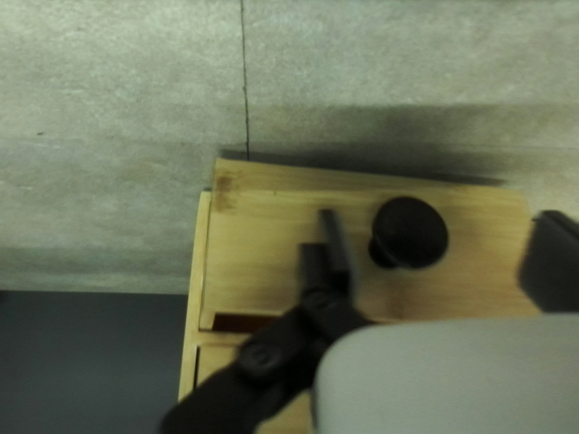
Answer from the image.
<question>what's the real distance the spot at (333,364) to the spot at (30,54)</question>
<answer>146 mm.</answer>
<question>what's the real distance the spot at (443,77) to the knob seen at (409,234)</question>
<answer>60 mm.</answer>
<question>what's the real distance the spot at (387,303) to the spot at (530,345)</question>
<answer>102 mm.</answer>
